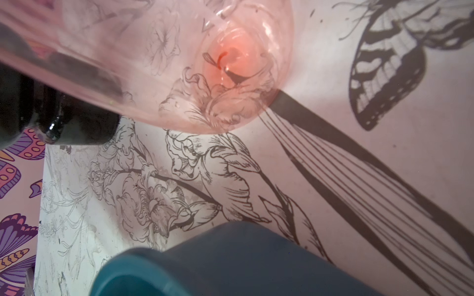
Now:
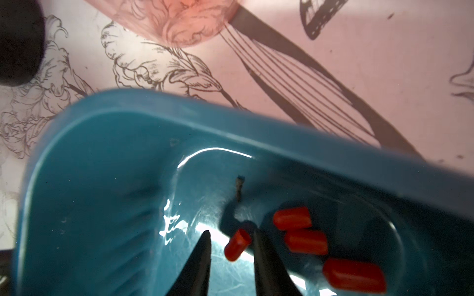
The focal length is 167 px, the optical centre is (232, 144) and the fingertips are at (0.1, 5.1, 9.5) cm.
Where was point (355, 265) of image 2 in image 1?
out of view
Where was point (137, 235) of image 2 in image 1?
out of view
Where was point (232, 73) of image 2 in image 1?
[271, 156]
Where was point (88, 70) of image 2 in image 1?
[147, 137]
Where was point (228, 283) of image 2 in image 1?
out of view
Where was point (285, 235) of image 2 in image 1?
out of view
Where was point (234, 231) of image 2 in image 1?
out of view
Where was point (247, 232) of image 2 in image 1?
out of view
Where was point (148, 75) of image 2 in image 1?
[193, 147]
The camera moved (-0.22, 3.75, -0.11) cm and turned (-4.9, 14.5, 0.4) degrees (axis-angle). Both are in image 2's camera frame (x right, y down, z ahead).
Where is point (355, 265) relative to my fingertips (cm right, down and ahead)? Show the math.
In image 1: out of view, so can't triangulate
Depth by eye ≈ 8.0 cm
Right of the camera ≈ 5.9 cm
Down from the camera ≈ 5.4 cm
Offset = (right, down, depth) - fingertips = (5.9, 5.4, 8.0) - (0.1, 5.1, 9.5) = (5.8, 0.3, -1.5) cm
If I closed now, would that point be between the fingertips? no
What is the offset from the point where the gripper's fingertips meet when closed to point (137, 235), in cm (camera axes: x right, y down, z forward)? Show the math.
In image 1: out of view, so can't triangulate
Depth by eye ≈ 10.4 cm
Right of the camera ≈ -6.0 cm
Down from the camera ≈ 5.3 cm
Offset = (right, down, depth) - fingertips = (-6.0, 5.3, 10.4) - (0.1, 5.1, 9.5) = (-6.1, 0.2, 0.9) cm
If I closed now, would that point be between the fingertips? no
